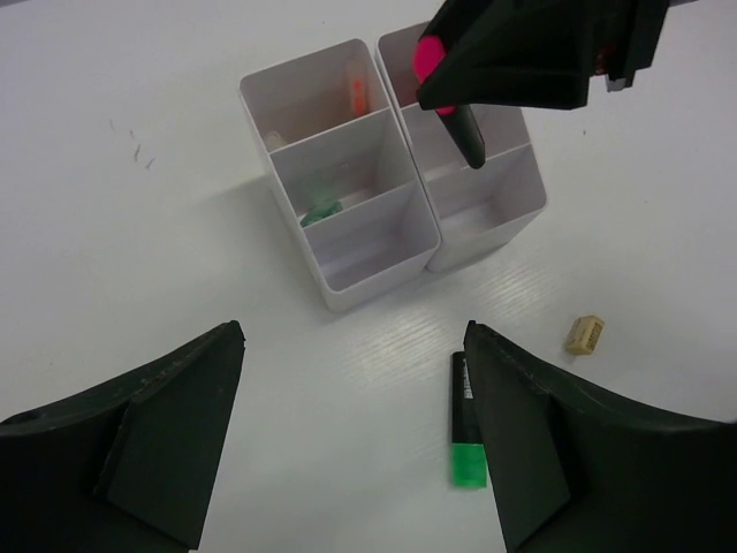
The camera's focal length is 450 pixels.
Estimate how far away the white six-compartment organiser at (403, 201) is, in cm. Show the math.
Real size ≈ 18.6 cm
Opposite edges: (352, 41), (443, 267)
Size in the image = sqrt((443 - 352)^2 + (267 - 41)^2) = 244 px
Depth = focal length * real size / size in the image = 450 * 18.6 / 244 = 34.3 cm
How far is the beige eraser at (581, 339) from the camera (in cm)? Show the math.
Real size ≈ 3.5 cm
Opposite edges: (576, 354), (592, 316)
Size in the image = sqrt((592 - 576)^2 + (354 - 316)^2) = 41 px
Depth = focal length * real size / size in the image = 450 * 3.5 / 41 = 38.4 cm
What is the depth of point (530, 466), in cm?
9.0
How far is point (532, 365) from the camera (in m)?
0.101
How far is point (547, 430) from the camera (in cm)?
8.1
